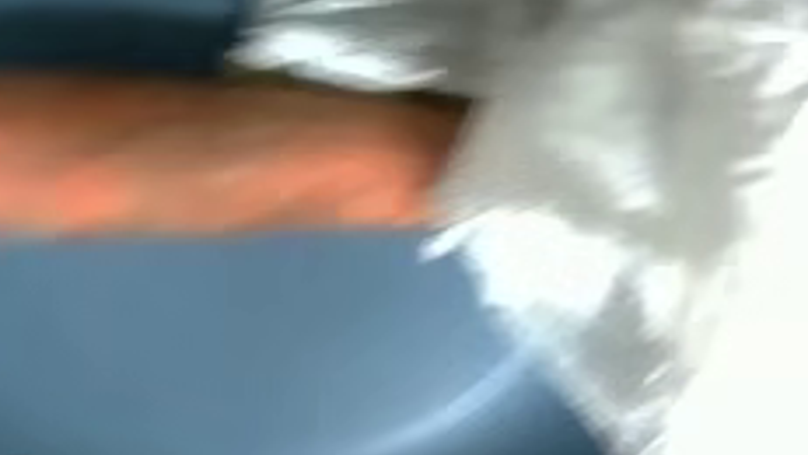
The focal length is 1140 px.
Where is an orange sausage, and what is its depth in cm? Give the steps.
Pixel: (33, 152)
Edge pixels: (174, 82), (174, 232)
Size in pixels = 232 - 82 = 150 px
Real size ~ 2.4 cm
Depth = focal length * real size / size in pixels = 1140 * 2.4 / 150 = 18.2 cm
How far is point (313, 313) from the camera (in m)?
0.204
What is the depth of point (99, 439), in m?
0.203
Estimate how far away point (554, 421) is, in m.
0.207
